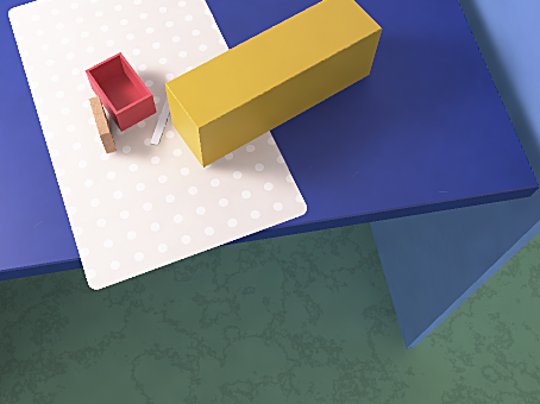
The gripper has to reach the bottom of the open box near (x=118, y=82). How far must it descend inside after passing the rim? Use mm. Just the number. 34
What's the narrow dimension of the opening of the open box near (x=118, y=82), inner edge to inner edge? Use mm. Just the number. 45
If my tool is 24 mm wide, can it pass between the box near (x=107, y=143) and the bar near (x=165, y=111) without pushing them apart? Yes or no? yes
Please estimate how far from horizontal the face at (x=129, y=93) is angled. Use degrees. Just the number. 1
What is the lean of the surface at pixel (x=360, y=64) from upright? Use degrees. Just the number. 0
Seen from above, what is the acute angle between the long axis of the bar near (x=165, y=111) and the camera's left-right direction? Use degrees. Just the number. 77
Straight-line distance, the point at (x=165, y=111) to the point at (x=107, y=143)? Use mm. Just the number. 91
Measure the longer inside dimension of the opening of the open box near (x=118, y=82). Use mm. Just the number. 76
